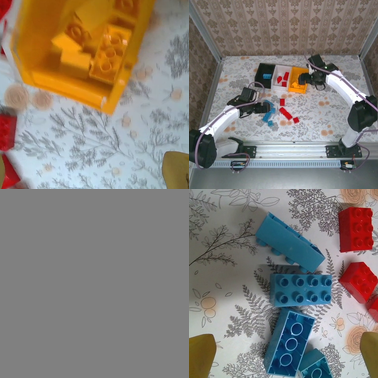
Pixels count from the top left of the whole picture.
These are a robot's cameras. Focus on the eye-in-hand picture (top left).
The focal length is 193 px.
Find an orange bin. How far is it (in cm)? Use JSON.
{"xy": [65, 83], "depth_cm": 22.0}
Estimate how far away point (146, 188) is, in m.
0.243
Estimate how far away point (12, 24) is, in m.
0.197
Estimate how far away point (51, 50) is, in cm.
26.0
